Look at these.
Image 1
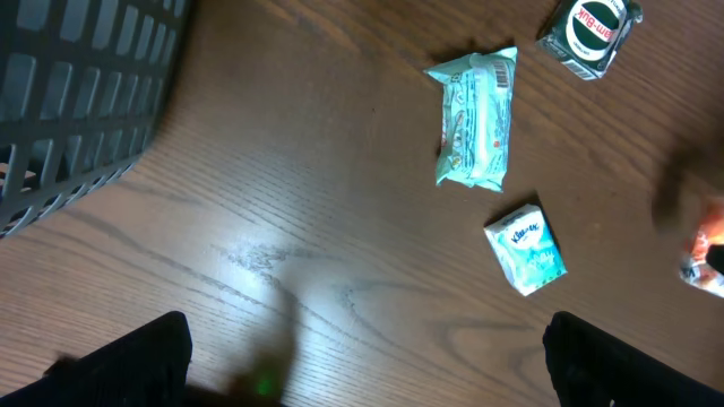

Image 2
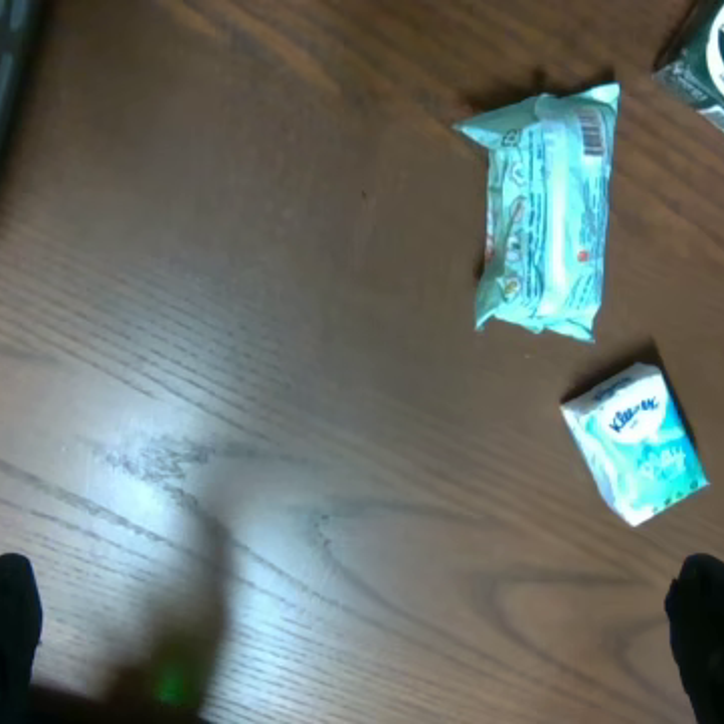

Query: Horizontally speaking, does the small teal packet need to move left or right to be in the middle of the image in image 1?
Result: left
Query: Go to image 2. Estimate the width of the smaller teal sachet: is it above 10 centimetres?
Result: no
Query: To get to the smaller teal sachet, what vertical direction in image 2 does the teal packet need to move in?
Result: down
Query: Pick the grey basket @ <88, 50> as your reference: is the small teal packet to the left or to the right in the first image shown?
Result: right
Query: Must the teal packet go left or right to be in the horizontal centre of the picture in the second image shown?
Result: left
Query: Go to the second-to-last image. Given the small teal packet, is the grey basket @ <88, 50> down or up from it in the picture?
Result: up
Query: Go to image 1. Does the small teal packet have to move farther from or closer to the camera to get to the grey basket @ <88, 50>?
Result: closer
